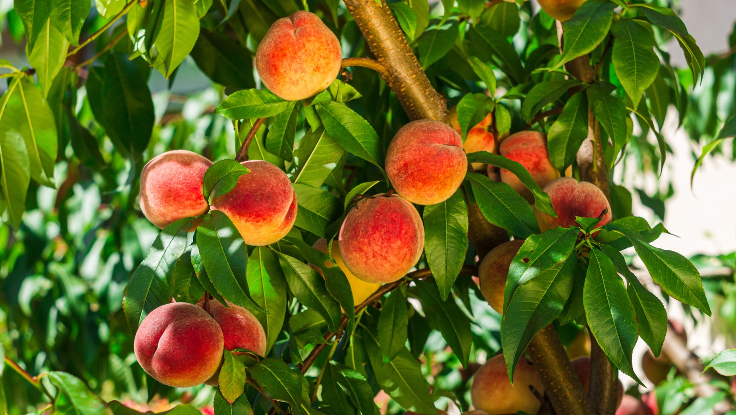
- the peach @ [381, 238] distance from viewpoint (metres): 0.757
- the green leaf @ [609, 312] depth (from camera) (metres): 0.705
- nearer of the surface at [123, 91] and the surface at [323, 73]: surface at [323, 73]
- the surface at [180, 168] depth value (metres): 0.736
